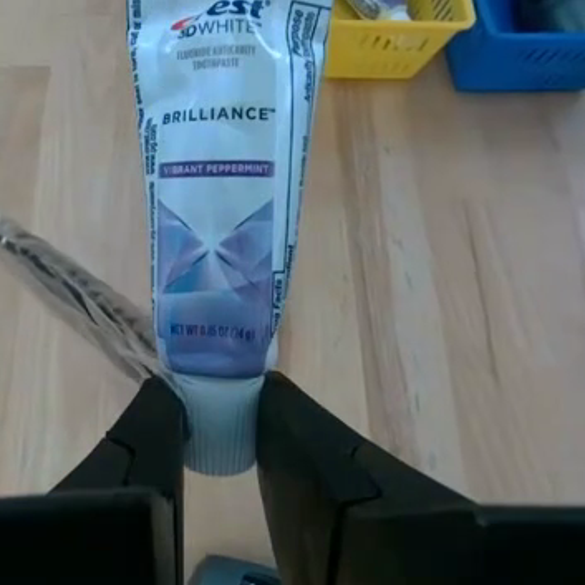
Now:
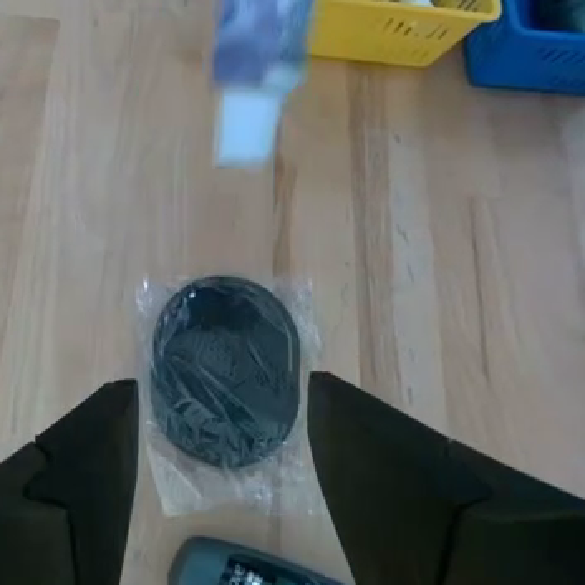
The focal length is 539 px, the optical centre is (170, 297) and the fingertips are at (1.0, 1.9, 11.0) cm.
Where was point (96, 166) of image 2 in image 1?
[92, 202]
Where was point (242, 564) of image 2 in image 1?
[256, 581]
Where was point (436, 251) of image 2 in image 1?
[434, 257]
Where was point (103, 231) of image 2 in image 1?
[102, 263]
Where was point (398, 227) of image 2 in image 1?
[393, 237]
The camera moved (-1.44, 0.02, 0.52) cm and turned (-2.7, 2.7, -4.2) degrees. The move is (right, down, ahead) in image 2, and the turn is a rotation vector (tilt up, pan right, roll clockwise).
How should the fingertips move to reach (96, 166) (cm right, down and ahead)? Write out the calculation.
In image 1: (92, 202)
Lens distortion: small
With the camera's turn undone = (92, 202) rotated by (2.7, -2.7, 4.2) degrees = (73, 168)
Shift in x = 73 − 96 = -23 px
Pixels from centre = 73 − 170 = -97 px
Depth = (focal length × move right − pixels from centre × move ahead) / shift = (539 × (-1.44) − (-97) × 0.52) / (-23) = (-776.16 − (-50.44)) / (-23) = -725.72 / (-23) = 31.6 cm
Right of the camera = (x − centre x) × depth / focal length = (96 − 170) × 31.6 / 539 = -4.3 cm
Down from the camera = (y − centre y) × depth / focal length = (166 − 297) × 31.6 / 539 = -7.7 cm
Offset = (right, down, depth) − fingertips = (-4.3, -7.7, 31.6) − (1.0, 1.9, 11.0) = (-5.3, -9.6, 20.6) cm
Between the fingers? no
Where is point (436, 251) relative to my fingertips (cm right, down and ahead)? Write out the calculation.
In image 1: (434, 257)
Lens distortion: small
With the camera's turn undone = (434, 257) rotated by (2.7, -2.7, 4.2) degrees = (407, 251)
Shift in x = 407 − 436 = -29 px
Pixels from centre = 407 − 170 = 237 px
Depth = (focal length × move right − pixels from centre × move ahead) / shift = (539 × (-1.44) − 237 × 0.52) / (-29) = (-776.16 − 123.24) / (-29) = -899.4 / (-29) = 31.0 cm
Right of the camera ≈ 15.5 cm
Down from the camera ≈ -2.7 cm
Offset = (right, down, depth) − fingertips = (15.5, -2.7, 31.0) − (1.0, 1.9, 11.0) = (14.5, -4.6, 20.0) cm
Between the fingers? no
